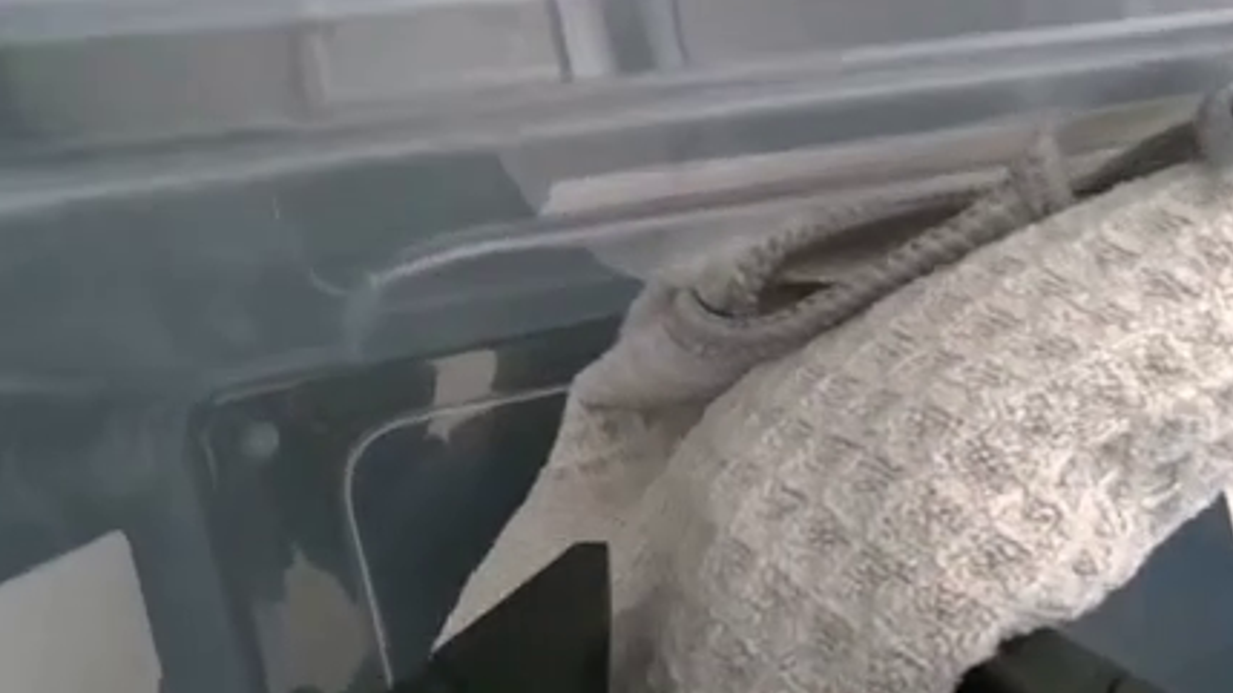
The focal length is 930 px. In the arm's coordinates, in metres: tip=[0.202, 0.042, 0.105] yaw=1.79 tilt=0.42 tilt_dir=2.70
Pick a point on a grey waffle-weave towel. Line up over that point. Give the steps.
Grey waffle-weave towel: at (975, 444)
Going straight down, the gripper lands at: (755, 577)
Offset right in the image ≈ 0.009 m
Offset up in the image ≈ 0.017 m
Image right, in the arm's axes = (cos(yaw), sin(yaw)) = (cos(1.79), sin(1.79)) = (-0.217, 0.976)
Image up, in the arm's axes = (-sin(yaw), cos(yaw)) = (-0.976, -0.217)
Move = offset right × image right + offset up × image up = 0.009 × (-0.217, 0.976) + 0.017 × (-0.976, -0.217) = (-0.019, 0.005) m
Goal = tip + move = (0.202, 0.042) + (-0.019, 0.005) = (0.183, 0.047) m
Length of the move = √((-0.019)² + 0.005²) = 0.01965 m
Lined up already (within 0.02 m)? 0.01965 < 0.02, so yes
